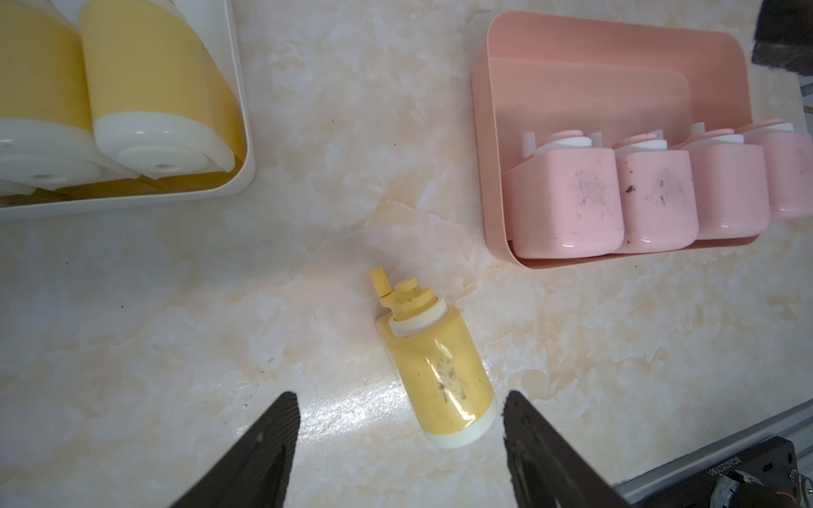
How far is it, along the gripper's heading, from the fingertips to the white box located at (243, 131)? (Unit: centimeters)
13 cm
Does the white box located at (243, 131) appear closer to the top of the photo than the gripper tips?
yes
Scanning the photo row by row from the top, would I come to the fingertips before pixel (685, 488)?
yes
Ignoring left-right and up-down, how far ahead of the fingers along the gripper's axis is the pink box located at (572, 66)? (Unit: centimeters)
25 cm
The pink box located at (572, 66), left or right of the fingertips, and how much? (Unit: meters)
0.16 m to the right
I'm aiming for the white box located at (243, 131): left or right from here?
left
